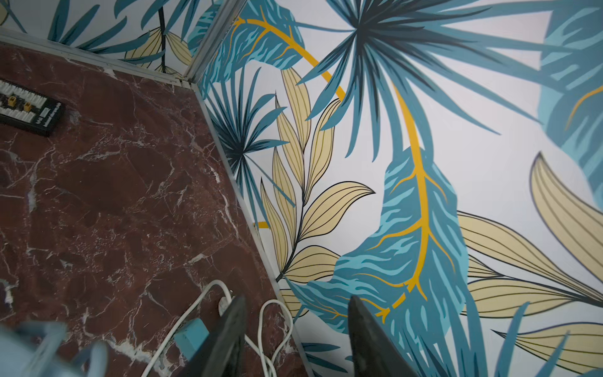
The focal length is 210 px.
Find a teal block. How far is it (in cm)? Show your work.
Pixel: (189, 338)
Edges: (179, 349), (204, 326)
Size in the image = √((204 − 179)² + (349 − 326)²) = 34 px
Real size ≈ 5.5 cm
Distance from the camera = focal length × real size ÷ size in the image = 210 × 5.5 ÷ 34 = 34.0 cm
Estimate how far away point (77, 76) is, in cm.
44.3
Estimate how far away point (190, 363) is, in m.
0.062
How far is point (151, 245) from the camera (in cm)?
40.8
